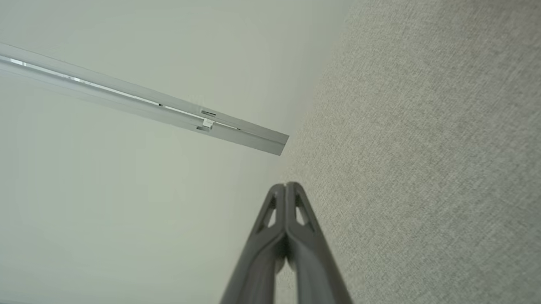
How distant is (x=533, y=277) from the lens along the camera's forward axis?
0.361 ft

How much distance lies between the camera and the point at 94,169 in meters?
0.585

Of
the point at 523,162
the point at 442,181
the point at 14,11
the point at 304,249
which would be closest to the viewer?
the point at 304,249

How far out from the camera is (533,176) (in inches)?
4.79

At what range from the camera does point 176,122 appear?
1.826 ft

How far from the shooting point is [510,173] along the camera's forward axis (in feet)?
0.429

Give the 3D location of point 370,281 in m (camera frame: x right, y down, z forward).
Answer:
(0.073, 0.094, 0.191)

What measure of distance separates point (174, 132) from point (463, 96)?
0.516 m

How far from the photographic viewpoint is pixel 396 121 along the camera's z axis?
217 millimetres

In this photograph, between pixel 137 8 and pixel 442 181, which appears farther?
pixel 137 8

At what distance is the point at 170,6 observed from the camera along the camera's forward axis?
0.510 metres

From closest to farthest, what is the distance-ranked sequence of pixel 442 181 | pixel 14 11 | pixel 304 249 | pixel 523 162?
pixel 304 249, pixel 523 162, pixel 442 181, pixel 14 11

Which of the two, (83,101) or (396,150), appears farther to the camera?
(83,101)

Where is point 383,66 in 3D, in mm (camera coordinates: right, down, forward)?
(107, -81, 260)

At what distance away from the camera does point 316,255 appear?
0.216 feet

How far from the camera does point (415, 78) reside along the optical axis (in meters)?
0.213

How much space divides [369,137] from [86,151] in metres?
0.578

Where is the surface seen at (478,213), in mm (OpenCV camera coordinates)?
(111, 32, 139)

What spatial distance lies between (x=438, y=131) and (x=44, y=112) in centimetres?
69.0

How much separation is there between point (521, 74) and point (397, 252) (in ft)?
0.408

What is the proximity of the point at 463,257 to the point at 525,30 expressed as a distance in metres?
0.129
